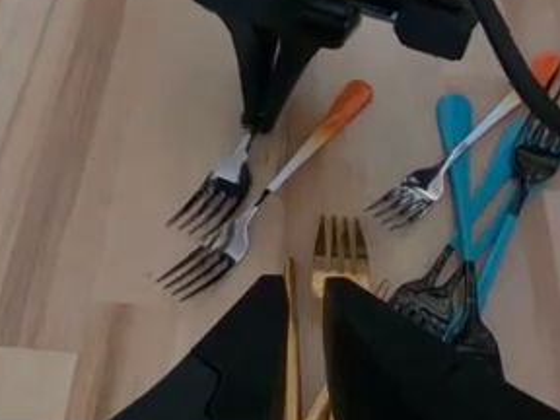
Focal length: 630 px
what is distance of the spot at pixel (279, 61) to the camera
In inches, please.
12.8 inches
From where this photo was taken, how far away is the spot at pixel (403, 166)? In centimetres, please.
35.0 centimetres
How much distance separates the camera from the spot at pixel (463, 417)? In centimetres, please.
6.1 centimetres
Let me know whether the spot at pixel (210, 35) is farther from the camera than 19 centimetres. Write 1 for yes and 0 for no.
1
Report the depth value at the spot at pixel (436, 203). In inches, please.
13.3 inches
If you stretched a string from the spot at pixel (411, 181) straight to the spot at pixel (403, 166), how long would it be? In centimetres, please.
1.2 centimetres
